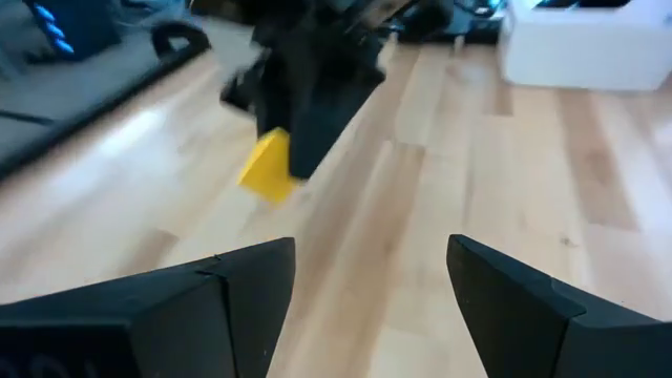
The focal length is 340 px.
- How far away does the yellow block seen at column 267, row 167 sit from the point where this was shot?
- 0.200 m
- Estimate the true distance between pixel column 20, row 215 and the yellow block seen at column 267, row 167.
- 0.297 m
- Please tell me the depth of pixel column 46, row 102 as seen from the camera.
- 2.396 m
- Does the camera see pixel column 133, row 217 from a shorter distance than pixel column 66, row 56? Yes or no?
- Yes
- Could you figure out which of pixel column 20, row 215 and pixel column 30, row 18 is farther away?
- Pixel column 30, row 18
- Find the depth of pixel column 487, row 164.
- 0.340 m
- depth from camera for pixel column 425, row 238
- 0.279 m
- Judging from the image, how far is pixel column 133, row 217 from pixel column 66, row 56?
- 3.508 m
